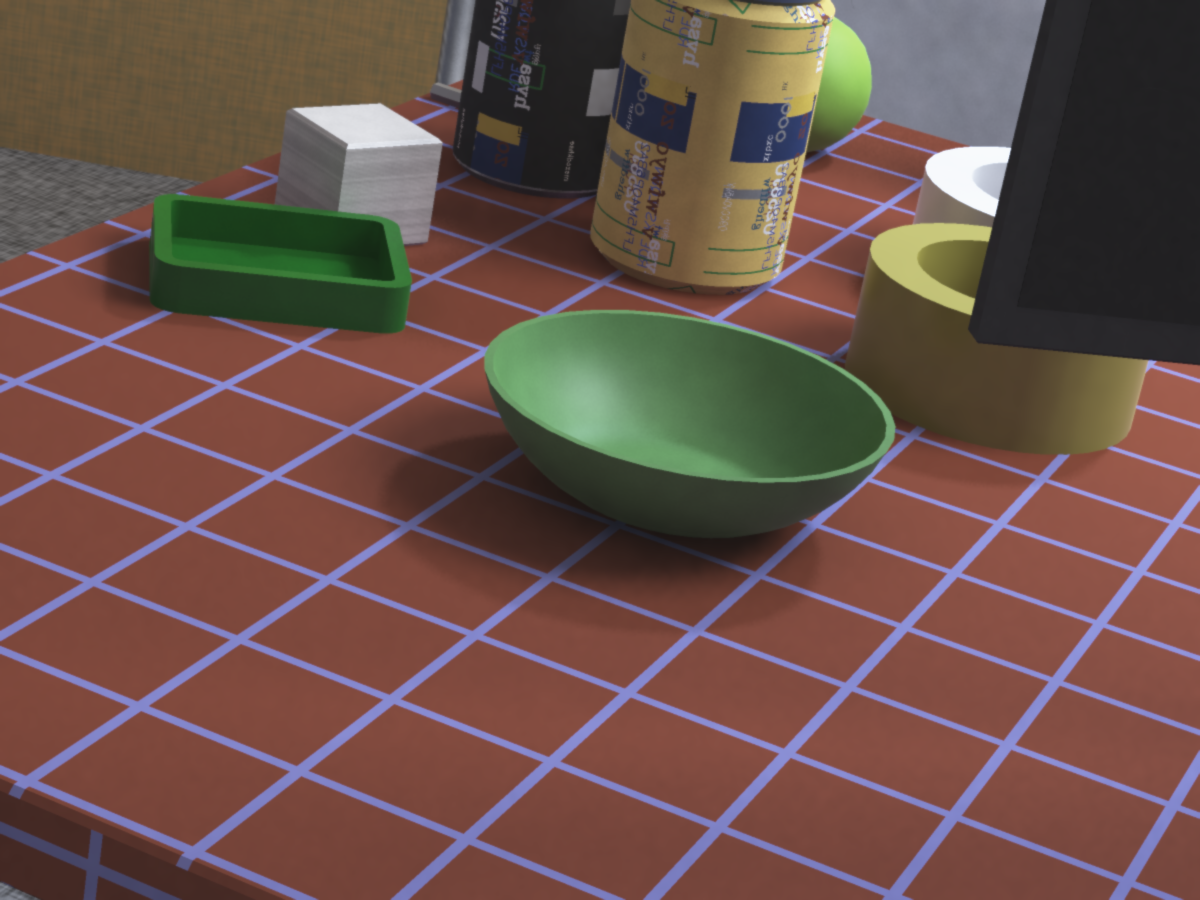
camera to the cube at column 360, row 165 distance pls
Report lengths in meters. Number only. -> 1.079
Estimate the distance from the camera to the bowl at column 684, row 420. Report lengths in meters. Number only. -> 0.970
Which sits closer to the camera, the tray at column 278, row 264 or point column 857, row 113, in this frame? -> tray at column 278, row 264
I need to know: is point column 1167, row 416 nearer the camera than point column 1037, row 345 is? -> No
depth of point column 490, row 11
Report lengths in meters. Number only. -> 1.174
